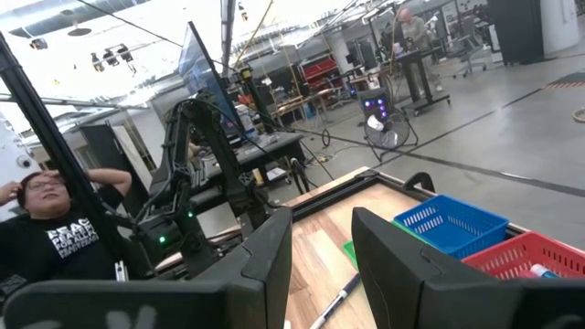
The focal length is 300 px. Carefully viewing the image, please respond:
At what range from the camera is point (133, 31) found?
369.9cm

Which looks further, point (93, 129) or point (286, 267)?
point (93, 129)

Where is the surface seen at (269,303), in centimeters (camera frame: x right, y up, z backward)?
(-0.5, -3.0, -6.4)

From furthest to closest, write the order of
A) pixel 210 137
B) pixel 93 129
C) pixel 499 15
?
pixel 499 15
pixel 93 129
pixel 210 137

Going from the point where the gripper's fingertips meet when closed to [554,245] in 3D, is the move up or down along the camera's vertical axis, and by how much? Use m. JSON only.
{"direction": "down", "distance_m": 0.082}

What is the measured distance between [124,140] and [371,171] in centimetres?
405.3

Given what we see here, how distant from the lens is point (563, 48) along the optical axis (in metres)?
4.161

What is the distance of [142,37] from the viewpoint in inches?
146.94

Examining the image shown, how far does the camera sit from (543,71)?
13.633ft

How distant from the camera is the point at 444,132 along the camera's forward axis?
3.507m

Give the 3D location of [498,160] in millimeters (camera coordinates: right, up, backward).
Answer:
(1730, 49, -2479)

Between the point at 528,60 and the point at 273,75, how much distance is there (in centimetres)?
379.7

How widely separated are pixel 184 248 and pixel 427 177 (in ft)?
1.941

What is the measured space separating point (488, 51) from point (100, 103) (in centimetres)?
568.8

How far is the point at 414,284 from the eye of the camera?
0.061 meters

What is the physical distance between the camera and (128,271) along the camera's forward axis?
0.762 metres

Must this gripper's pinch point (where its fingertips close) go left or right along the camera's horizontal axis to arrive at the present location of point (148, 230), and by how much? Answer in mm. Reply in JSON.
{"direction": "left", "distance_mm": 261}

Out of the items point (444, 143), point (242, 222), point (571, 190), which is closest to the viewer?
point (242, 222)

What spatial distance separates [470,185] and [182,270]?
2279mm

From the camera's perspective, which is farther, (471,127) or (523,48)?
(523,48)

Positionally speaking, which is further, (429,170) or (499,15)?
(499,15)

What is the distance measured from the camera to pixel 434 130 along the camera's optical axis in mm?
3671

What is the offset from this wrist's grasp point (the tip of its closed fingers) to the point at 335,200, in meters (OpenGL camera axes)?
(0.114, -0.082, -0.759)

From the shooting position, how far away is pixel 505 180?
2.183m

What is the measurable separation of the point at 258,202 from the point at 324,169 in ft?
9.316

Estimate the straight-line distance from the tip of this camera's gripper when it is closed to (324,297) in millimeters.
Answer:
461

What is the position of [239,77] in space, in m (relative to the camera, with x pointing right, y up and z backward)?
(-0.287, 0.479, -1.596)
